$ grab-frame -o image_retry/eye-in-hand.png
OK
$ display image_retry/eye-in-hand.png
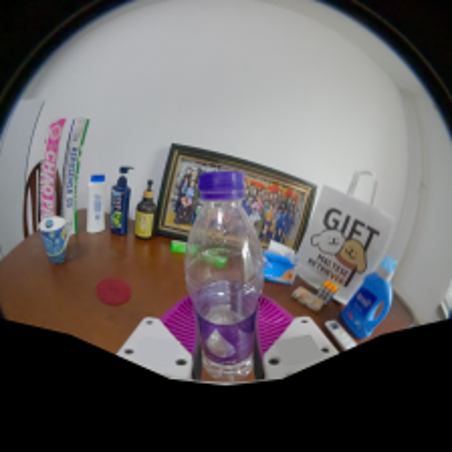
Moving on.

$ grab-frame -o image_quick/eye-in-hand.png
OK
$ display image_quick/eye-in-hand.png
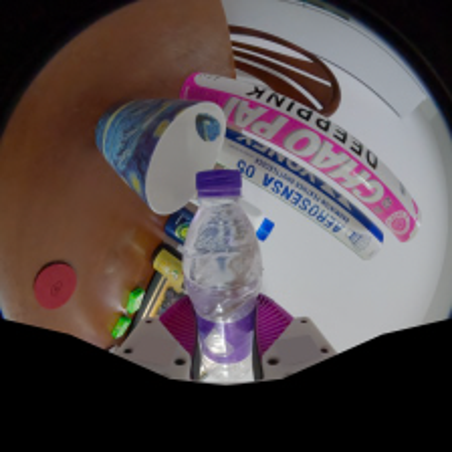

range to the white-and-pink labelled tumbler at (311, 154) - 16.8 centimetres
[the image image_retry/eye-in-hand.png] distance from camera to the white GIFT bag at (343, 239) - 49.3 centimetres
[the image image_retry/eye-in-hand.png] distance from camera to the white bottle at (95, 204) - 47.2 centimetres
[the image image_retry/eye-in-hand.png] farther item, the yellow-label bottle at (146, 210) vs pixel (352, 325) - the yellow-label bottle at (146, 210)
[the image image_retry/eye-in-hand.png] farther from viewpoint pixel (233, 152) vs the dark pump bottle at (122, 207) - pixel (233, 152)
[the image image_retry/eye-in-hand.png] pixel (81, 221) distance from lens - 53.0 centimetres
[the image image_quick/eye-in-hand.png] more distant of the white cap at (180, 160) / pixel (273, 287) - pixel (273, 287)
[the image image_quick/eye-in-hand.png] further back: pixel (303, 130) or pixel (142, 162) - pixel (303, 130)
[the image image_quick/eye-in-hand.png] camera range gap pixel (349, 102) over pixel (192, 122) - 27.7 centimetres
